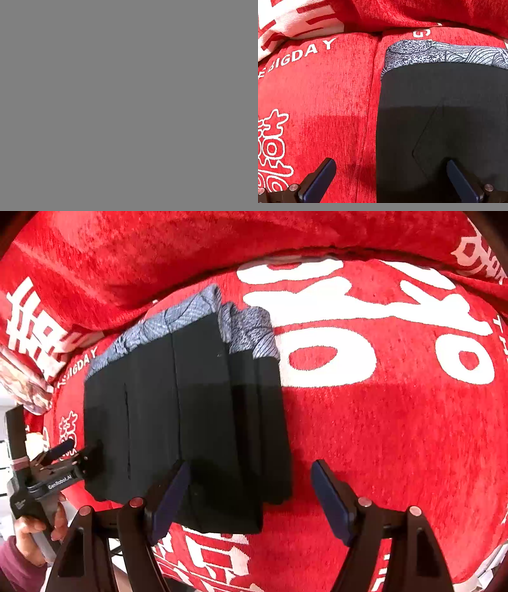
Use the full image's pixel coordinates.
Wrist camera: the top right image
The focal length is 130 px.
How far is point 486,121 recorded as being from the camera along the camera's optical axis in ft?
0.28

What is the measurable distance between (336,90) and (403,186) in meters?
0.17

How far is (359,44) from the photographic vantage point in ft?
0.77

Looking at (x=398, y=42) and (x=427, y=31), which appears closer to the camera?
(x=398, y=42)

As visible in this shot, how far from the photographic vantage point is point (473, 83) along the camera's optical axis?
9.7cm

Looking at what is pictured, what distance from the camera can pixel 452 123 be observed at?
95 millimetres

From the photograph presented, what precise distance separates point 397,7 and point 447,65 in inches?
6.23

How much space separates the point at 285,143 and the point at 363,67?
18.6cm

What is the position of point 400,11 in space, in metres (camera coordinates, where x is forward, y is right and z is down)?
(0.200, 0.027, -0.160)

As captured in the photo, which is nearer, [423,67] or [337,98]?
[423,67]

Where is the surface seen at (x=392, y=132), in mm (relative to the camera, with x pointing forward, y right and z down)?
(110, 8, 26)

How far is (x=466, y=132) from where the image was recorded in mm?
90

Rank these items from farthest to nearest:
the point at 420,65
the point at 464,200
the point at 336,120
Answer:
the point at 336,120 → the point at 420,65 → the point at 464,200

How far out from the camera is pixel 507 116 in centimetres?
8.1

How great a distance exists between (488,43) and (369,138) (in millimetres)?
280

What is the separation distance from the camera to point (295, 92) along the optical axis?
0.675ft

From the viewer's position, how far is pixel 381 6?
17.9 centimetres
